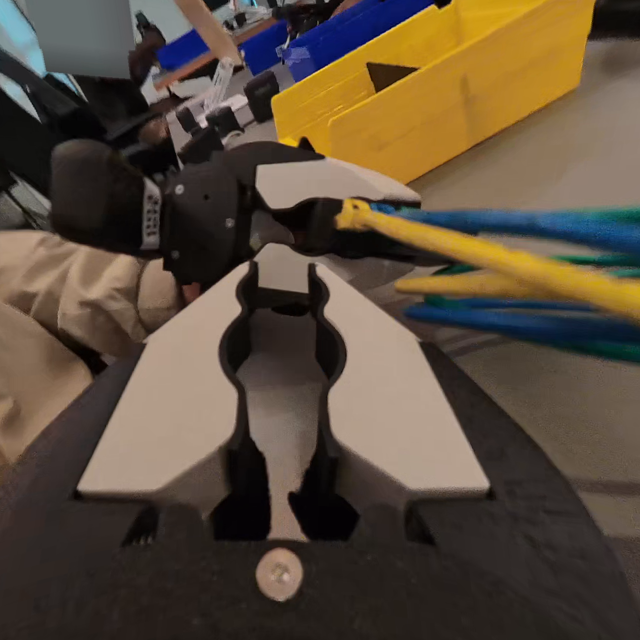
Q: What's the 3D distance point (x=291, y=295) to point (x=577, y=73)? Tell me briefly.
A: The segment joining point (x=291, y=295) and point (x=577, y=73) has a length of 41.7 cm.
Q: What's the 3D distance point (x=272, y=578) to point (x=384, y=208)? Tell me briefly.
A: The segment joining point (x=272, y=578) and point (x=384, y=208) has a length of 16.3 cm.
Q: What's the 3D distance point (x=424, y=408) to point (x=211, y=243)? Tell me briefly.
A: The segment joining point (x=424, y=408) and point (x=211, y=243) has a length of 18.0 cm.
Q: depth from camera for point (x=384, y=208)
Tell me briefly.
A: The z-distance from the camera to point (x=384, y=208) is 18.5 cm.
